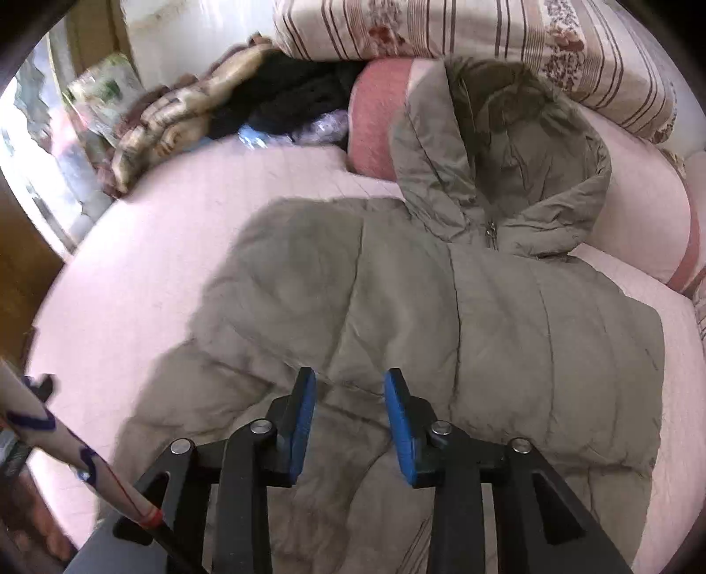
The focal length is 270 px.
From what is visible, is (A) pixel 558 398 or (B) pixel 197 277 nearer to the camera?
(A) pixel 558 398

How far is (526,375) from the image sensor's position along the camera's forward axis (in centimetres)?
18.7

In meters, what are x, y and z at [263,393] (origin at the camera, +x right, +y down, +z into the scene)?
(-0.062, 0.064, 0.182)

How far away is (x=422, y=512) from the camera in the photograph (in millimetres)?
137

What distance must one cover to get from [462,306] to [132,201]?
0.648 meters

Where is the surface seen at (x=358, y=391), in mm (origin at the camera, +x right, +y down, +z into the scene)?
(6, 61, 184)

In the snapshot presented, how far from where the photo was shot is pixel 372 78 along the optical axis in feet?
1.101

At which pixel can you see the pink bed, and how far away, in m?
(132,273), 0.306 m

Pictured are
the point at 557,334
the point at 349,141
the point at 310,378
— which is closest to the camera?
the point at 310,378

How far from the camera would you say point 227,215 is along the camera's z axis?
349 millimetres

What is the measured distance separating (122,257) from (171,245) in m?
0.120

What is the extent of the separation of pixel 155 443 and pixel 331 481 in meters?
0.139

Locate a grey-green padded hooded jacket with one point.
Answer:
(441, 300)

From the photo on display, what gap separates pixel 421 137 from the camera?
249 mm

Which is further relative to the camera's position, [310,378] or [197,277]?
[197,277]

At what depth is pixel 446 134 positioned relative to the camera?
234 millimetres

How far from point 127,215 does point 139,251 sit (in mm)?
171

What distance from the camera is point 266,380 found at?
7.40 inches

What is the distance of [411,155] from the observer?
26.7 cm
